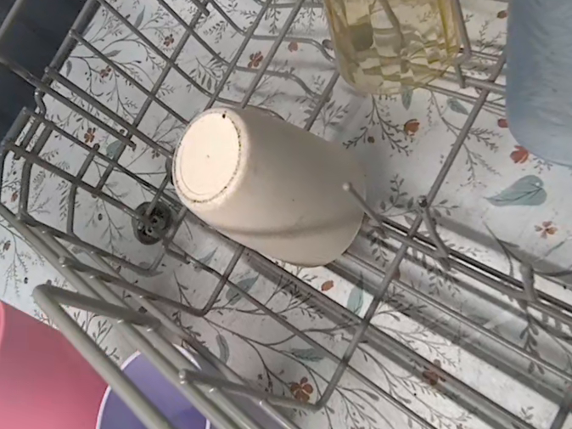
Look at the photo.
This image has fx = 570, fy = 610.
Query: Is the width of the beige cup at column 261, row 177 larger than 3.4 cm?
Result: yes
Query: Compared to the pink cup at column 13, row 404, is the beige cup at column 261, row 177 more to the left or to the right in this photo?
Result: right
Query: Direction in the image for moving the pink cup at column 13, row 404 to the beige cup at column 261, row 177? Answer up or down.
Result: up
